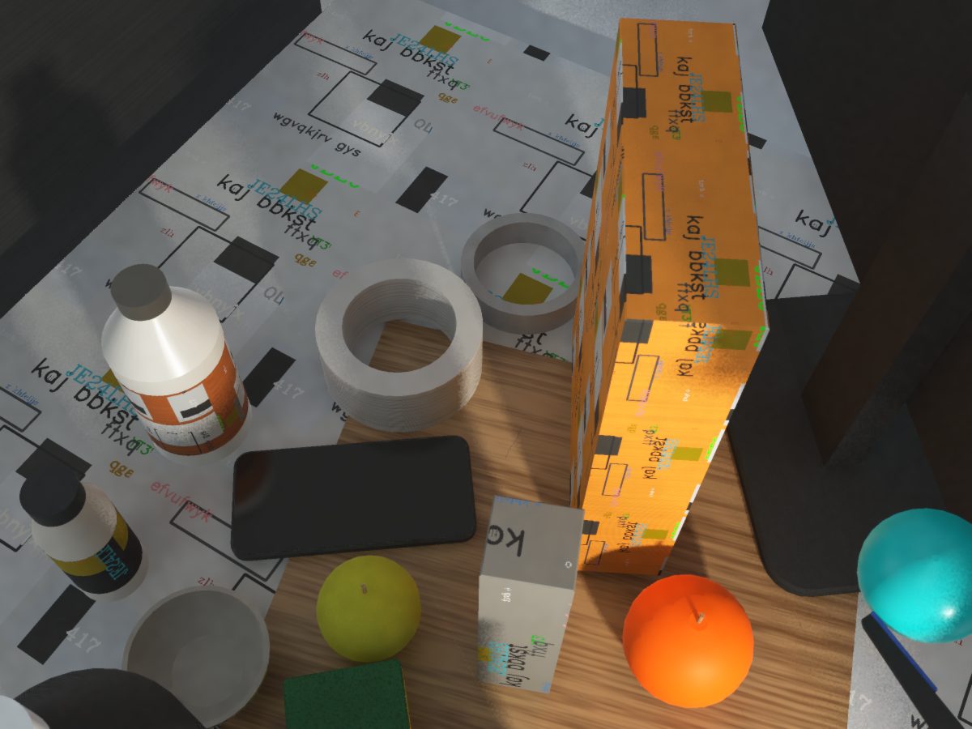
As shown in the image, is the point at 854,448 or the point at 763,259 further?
the point at 763,259

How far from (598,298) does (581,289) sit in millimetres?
131

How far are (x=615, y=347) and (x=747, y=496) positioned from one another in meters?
0.264

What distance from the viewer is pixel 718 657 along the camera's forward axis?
0.532 m

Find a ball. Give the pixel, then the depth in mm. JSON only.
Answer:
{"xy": [919, 575], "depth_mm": 306}

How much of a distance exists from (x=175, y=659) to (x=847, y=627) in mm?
402

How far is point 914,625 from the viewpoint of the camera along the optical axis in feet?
1.018

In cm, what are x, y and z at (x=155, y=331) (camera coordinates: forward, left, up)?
(56.0, 18.6, 1.8)

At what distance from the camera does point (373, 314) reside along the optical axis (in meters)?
0.708

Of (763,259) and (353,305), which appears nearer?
(353,305)

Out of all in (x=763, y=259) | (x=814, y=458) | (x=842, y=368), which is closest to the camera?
(x=842, y=368)

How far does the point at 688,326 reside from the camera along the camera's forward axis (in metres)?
0.394

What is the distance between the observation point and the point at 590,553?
0.598 metres

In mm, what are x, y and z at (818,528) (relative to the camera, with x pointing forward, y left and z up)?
(629, -210, -103)

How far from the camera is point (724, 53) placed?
1.566 feet

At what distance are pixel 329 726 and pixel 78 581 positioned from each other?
176 mm

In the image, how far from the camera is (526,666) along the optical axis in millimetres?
542

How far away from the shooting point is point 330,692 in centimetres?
54.1
